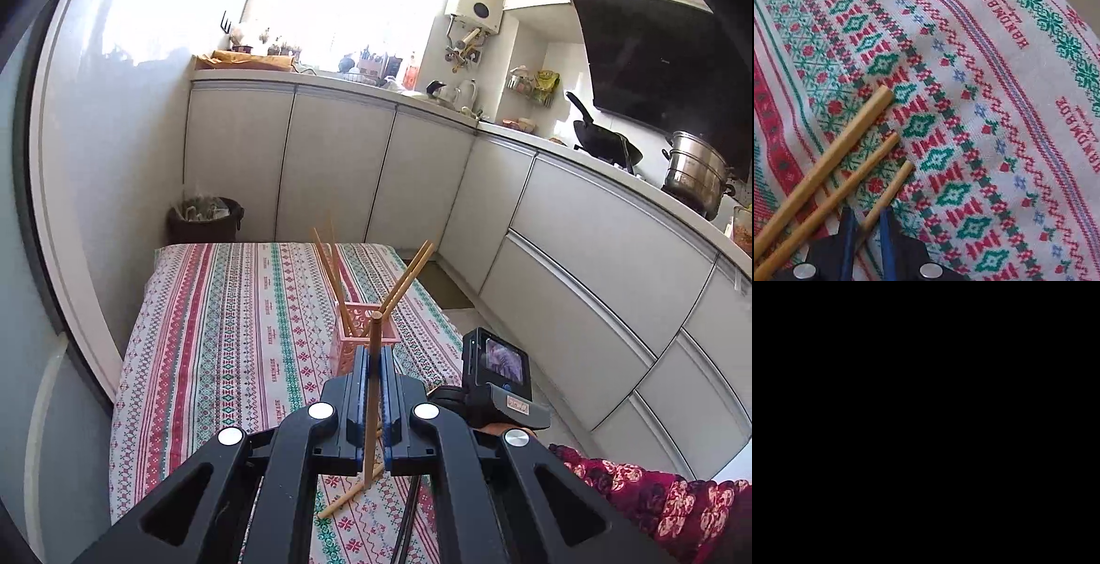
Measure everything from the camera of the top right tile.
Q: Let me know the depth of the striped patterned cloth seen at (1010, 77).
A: 13.2 cm
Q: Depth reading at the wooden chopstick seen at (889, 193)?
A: 12.4 cm
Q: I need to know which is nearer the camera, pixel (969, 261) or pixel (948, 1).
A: pixel (969, 261)
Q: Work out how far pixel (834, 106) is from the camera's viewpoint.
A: 13.1 cm
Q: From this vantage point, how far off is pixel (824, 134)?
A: 13.1 cm
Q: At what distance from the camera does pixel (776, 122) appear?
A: 13.7 cm
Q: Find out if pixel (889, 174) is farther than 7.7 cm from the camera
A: yes
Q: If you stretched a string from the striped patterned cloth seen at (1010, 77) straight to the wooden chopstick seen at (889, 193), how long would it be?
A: 8.0 cm
